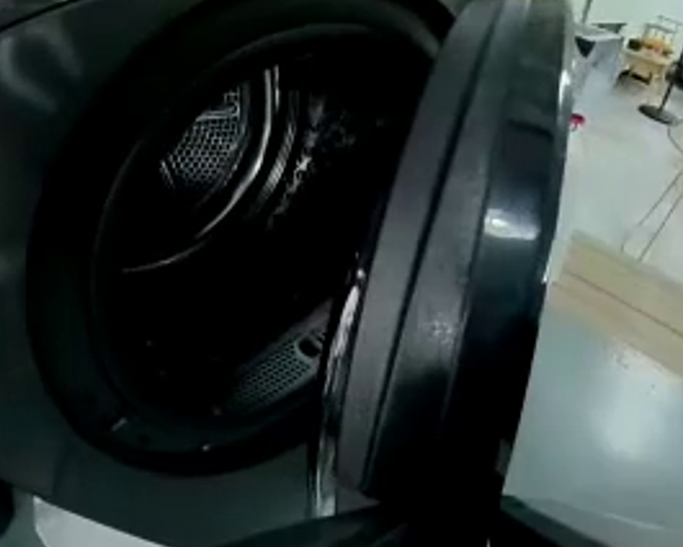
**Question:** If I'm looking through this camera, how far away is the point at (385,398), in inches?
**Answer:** 3.5

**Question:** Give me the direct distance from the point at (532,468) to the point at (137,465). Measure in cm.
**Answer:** 64.1

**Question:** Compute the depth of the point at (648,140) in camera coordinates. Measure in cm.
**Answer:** 233.1

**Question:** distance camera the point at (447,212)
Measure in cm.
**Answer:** 8.9

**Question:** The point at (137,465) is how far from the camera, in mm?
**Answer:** 301

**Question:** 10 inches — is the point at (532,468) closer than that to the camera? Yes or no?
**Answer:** No

